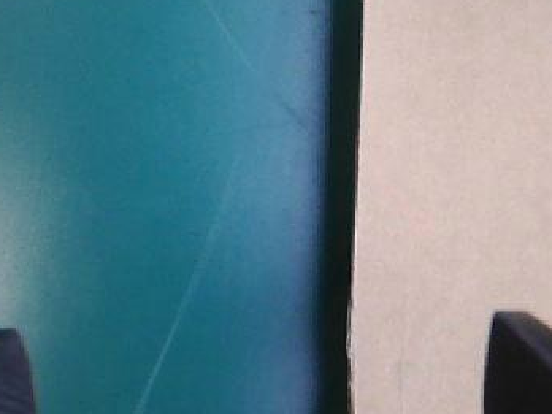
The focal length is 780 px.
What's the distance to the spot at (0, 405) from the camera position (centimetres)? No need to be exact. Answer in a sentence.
It's about 10cm away.

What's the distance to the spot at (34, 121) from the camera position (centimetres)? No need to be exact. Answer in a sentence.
It's about 26cm away.

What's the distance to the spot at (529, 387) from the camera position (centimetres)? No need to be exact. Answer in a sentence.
It's about 10cm away.

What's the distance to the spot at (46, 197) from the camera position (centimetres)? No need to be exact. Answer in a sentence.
It's about 25cm away.

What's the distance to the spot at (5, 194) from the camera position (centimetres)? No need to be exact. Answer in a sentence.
It's about 25cm away.

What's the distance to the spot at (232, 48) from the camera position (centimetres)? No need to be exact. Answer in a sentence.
It's about 28cm away.

